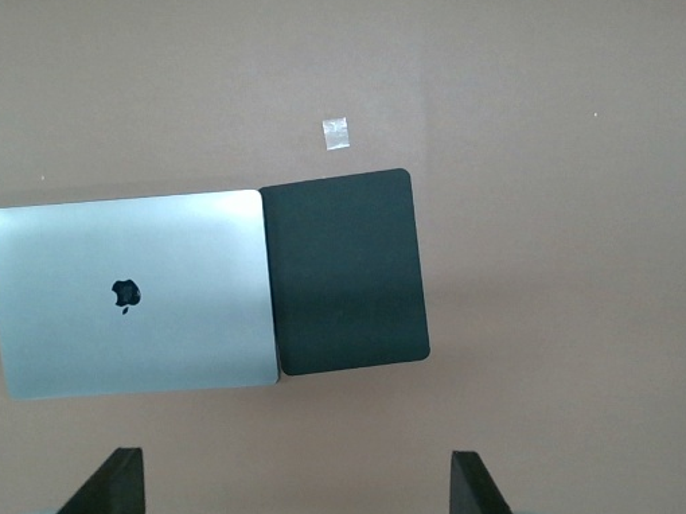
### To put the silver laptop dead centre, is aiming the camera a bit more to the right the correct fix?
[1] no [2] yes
[1] no

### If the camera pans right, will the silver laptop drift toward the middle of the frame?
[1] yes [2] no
[2] no

